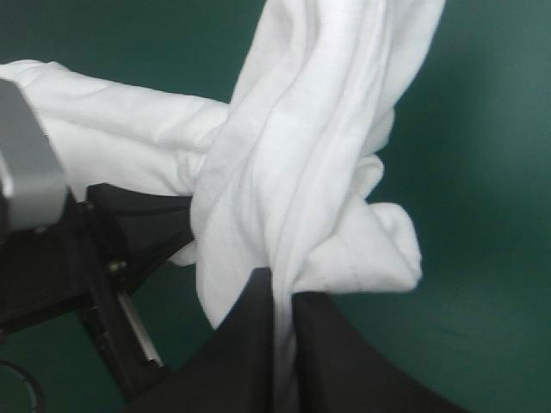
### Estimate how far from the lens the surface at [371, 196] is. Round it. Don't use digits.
twenty-three centimetres

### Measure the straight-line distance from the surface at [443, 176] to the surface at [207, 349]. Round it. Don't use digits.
seventeen centimetres

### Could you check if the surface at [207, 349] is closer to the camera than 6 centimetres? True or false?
false

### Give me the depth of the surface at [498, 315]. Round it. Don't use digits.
twenty centimetres

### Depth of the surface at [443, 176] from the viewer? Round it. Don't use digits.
twenty-one centimetres

